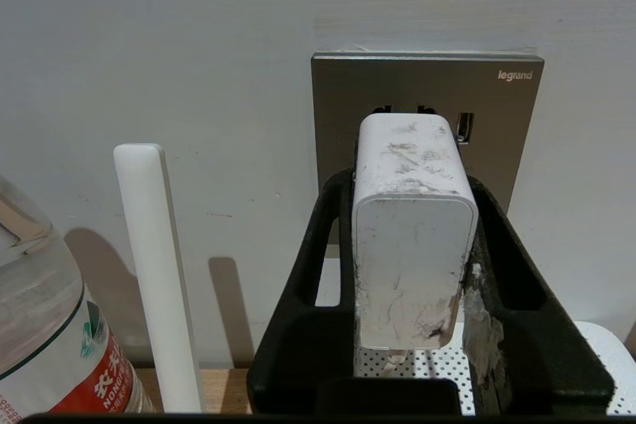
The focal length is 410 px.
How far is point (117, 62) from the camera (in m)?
0.155
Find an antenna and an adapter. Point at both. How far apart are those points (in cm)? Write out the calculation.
Antenna: pixel (153, 273), depth ≈ 13.1 cm
Adapter: pixel (414, 234), depth ≈ 10.0 cm
Difference across the image ≈ 8.1 cm
Depth difference = 13.1 − 10.0 = 3.1 cm
Total distance = √(difference across the image² + depth difference²) = √(8.1² + 3.1²) = 8.7 cm
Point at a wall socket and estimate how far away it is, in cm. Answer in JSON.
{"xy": [425, 88], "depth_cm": 15.1}
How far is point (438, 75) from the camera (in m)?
0.149
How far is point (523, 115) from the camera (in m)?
0.159
